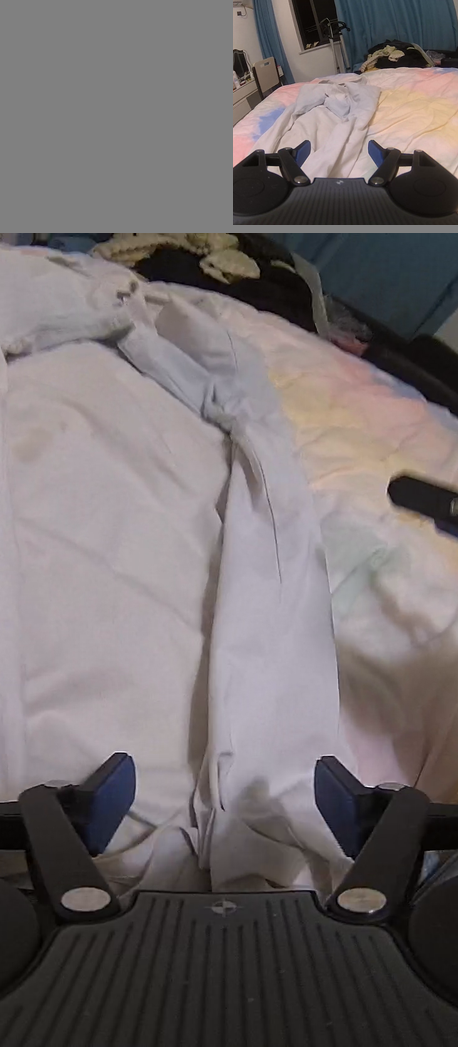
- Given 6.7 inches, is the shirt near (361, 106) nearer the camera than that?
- No
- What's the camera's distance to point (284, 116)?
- 16.1 inches
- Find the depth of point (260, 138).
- 12.8 inches
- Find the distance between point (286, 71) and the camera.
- 72.2 inches
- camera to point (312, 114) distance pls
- 16.2 inches
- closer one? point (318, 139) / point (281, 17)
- Point (318, 139)
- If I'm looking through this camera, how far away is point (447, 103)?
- 12.7 inches
